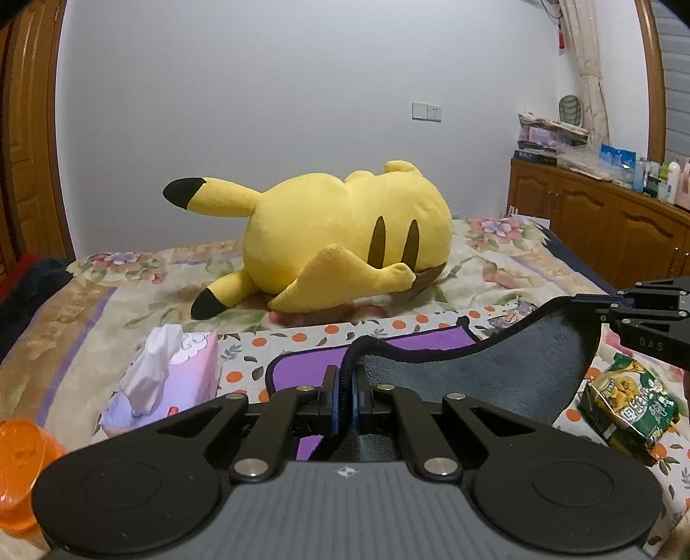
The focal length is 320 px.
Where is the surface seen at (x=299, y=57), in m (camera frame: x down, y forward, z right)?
(-1.139, 1.187, -0.233)

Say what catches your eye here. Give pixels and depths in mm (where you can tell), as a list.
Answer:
- wooden cabinet [604,233]: 1084 mm
- towel [496,371]
- pink tissue box [168,379]: 271 mm
- big yellow plush [345,254]: 439 mm
- orange cup [22,465]

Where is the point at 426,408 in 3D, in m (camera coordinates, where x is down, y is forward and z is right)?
(0.032, 0.089, 0.023)

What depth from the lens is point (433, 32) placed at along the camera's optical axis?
1220 mm

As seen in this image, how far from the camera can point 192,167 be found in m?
1.32

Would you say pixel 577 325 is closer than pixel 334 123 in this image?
Yes

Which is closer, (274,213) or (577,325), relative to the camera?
(577,325)

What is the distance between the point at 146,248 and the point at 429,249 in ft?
4.93

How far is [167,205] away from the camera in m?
1.37

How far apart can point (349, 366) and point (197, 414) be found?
0.07 m

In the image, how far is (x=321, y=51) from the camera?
3.912 ft

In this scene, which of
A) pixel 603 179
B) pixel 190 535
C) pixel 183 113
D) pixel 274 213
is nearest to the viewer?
pixel 190 535

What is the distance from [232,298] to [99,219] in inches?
54.97

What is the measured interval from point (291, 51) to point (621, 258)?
176.3 cm

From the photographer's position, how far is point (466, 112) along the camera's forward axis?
1.47 meters

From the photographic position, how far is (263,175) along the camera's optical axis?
4.695ft

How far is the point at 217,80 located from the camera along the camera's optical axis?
1.15 m

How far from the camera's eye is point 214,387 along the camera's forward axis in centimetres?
33.1
